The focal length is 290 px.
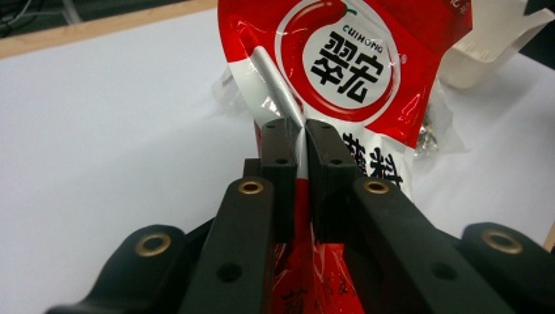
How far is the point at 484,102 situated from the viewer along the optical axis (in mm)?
395

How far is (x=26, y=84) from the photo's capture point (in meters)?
0.293

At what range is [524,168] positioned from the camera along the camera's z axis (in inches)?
12.85

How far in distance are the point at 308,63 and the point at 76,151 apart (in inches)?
8.98

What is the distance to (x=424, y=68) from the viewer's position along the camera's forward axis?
0.170m

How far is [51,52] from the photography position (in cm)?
32.8

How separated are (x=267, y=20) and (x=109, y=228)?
0.189 metres

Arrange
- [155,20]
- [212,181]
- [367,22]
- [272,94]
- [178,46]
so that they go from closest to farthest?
[272,94] < [367,22] < [212,181] < [178,46] < [155,20]

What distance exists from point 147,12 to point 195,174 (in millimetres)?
321

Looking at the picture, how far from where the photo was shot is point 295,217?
8.7 cm

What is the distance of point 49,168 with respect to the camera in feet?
0.784

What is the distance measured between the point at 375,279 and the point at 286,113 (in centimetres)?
8.1

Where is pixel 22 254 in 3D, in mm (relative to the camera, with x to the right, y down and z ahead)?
(-177, 68, 196)

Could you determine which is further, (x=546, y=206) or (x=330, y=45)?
(x=546, y=206)

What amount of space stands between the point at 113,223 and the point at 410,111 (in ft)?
0.743

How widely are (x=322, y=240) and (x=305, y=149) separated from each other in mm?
36

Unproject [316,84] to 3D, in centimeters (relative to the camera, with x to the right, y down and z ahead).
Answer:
(2.0, -3.8, 14.6)

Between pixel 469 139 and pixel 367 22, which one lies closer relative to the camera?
pixel 367 22

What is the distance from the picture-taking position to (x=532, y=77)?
45.7 cm

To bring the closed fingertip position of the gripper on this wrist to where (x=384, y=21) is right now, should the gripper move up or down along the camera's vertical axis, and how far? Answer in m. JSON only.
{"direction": "up", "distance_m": 0.072}

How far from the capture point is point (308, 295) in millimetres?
95

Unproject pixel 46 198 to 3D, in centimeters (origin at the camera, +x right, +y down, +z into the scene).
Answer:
(-18.3, 3.2, 22.3)

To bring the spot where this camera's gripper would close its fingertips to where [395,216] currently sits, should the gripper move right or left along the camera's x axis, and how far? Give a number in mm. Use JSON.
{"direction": "right", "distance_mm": 23}

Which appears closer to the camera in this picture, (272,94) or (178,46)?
(272,94)

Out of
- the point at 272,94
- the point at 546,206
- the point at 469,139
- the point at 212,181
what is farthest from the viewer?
the point at 469,139

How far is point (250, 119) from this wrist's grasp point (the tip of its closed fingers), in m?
0.206

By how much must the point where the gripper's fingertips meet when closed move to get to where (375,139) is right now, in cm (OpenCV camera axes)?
(5.2, -0.6, 5.6)
